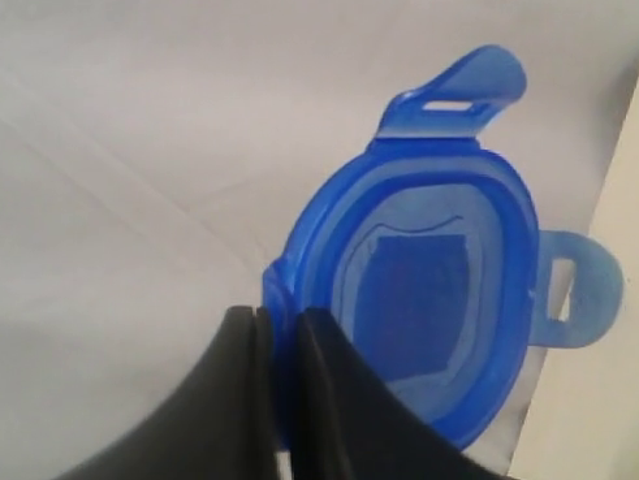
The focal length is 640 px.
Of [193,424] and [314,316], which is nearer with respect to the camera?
[193,424]

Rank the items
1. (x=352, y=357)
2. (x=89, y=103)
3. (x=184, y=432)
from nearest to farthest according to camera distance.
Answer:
(x=184, y=432) < (x=352, y=357) < (x=89, y=103)

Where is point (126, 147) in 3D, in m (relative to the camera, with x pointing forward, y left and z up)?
(0.410, 0.125, 0.060)

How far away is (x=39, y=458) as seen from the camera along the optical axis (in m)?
0.454

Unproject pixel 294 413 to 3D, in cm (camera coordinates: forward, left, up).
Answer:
(9.6, 0.4, -2.6)

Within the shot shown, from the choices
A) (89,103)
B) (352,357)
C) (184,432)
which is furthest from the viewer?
(89,103)

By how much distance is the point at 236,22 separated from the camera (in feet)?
1.331

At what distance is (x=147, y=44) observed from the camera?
39.8 cm

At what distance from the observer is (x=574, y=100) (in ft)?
1.548

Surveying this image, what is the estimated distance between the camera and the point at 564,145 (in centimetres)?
48.2

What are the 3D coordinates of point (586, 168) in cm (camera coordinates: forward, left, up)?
(49.2, -19.9, 5.4)

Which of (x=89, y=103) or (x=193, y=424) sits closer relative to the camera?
(x=193, y=424)

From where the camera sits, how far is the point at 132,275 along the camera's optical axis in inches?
16.99

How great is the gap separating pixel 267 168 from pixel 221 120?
0.146 ft

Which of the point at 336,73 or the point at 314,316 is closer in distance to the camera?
the point at 314,316

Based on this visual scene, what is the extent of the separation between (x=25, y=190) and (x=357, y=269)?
324 mm

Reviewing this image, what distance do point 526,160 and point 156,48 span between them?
274 millimetres

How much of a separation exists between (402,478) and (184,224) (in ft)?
1.247

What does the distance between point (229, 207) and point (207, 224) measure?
1.9 centimetres

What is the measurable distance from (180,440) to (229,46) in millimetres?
370

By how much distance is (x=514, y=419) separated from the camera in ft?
1.784

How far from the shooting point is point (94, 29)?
1.280ft

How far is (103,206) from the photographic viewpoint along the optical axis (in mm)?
416
